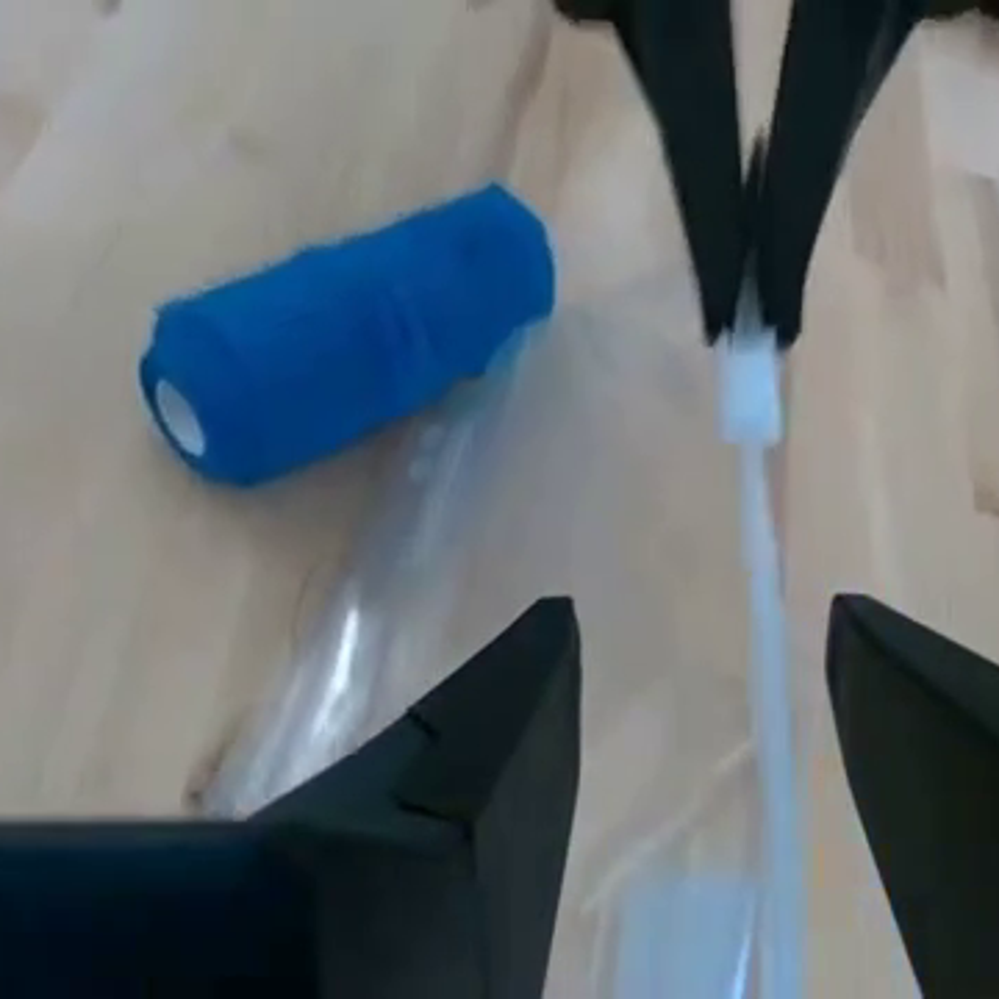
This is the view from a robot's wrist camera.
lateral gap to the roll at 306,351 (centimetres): left 8.1
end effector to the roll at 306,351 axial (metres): 0.100
